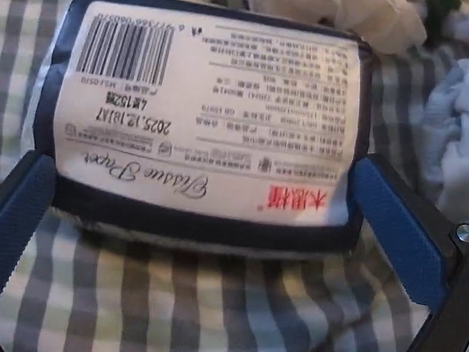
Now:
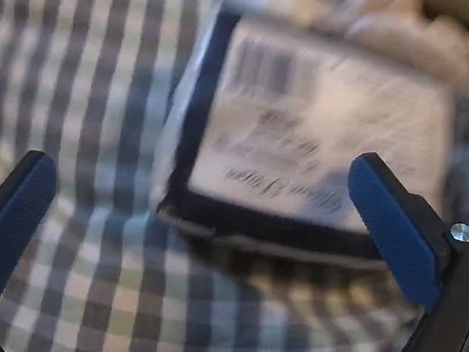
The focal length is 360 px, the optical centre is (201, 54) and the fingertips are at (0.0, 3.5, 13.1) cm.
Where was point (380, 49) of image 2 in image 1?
[286, 2]
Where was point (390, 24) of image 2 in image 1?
out of view
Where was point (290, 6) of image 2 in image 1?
out of view
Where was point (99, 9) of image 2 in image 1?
[0, 4]
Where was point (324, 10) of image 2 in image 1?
out of view
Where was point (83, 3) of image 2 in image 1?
out of view
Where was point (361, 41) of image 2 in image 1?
out of view
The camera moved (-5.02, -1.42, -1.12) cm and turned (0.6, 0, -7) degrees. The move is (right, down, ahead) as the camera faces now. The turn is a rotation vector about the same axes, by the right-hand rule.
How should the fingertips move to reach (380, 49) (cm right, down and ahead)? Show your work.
In image 1: (286, 2)
Lens distortion: too large to triangulate
Depth ~ 16.5 cm
Right of the camera ~ 9.0 cm
Down from the camera ~ -0.2 cm
Offset = (right, down, depth) - fingertips = (9.0, -0.2, 16.5) - (0.0, 3.5, 13.1) = (9.0, -3.7, 3.4) cm
Is that point where the fingertips would close? no
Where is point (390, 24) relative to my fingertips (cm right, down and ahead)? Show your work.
In image 1: out of view, so can't triangulate
Depth ~ 16.4 cm
Right of the camera ~ 9.6 cm
Down from the camera ~ -1.5 cm
Offset = (right, down, depth) - fingertips = (9.6, -1.5, 16.4) - (0.0, 3.5, 13.1) = (9.6, -5.0, 3.3) cm
Is that point where the fingertips would close? no
